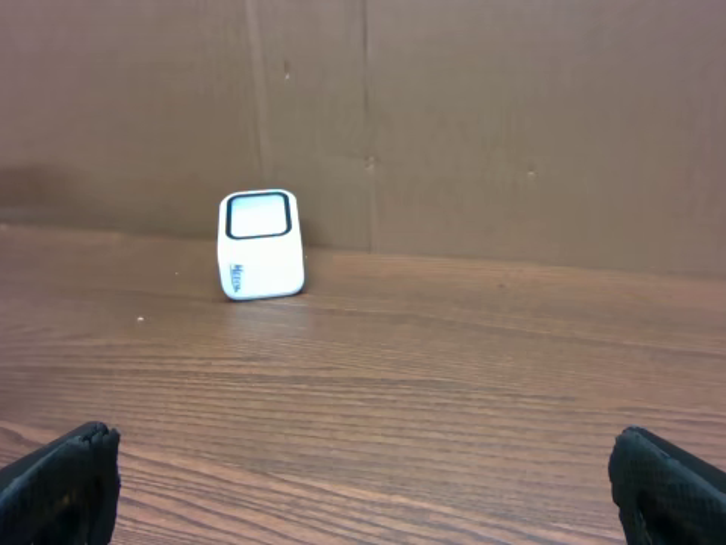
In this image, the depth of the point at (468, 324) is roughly 19.0 inches.
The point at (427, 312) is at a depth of 20.0 inches.
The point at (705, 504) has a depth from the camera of 2.7 inches.
